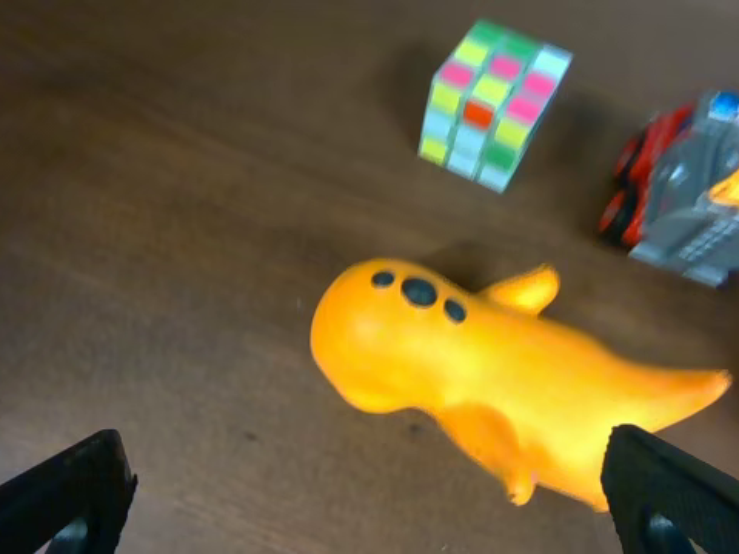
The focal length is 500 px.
(1) How far away does pixel x=127, y=351 sit from the point where this was shot?
Options: 105.2 centimeters | 219.3 centimeters | 50.5 centimeters | 24.2 centimeters
Solution: 24.2 centimeters
(2) How far away does pixel x=90, y=525 sit from the point where this was shot?
Options: 25.0 centimeters | 8.3 centimeters | 43.5 centimeters | 14.4 centimeters
Solution: 8.3 centimeters
(3) How far away does pixel x=142, y=457 sit from the point where this was shot?
Options: 14.5 centimeters | 22.2 centimeters
Solution: 22.2 centimeters
(4) How far away does pixel x=151, y=45 sit from the point where this was shot?
Options: 18.3 centimeters | 33.6 centimeters
Solution: 33.6 centimeters
(5) How far away does pixel x=53, y=403 sit from the point where this was shot?
Options: 70.6 centimeters | 40.3 centimeters | 23.0 centimeters | 123.7 centimeters
Solution: 23.0 centimeters
(6) How far away does pixel x=270, y=453 sit from the point where this was shot?
Options: 8.2 centimeters | 22.5 centimeters | 13.6 centimeters | 4.9 centimeters
Solution: 22.5 centimeters
